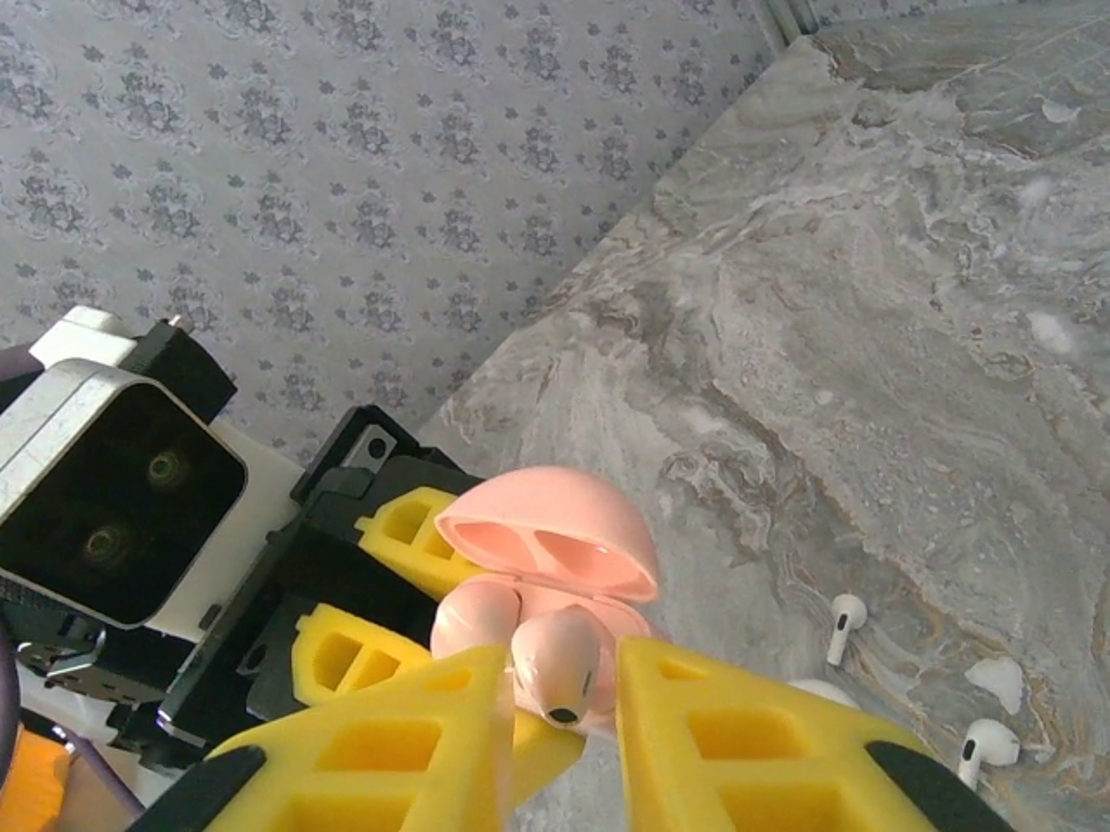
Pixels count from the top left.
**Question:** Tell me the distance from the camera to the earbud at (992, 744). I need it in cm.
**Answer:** 24.6 centimetres

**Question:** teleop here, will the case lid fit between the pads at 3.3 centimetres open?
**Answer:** yes

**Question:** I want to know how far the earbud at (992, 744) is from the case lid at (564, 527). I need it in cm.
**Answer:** 23.4 centimetres

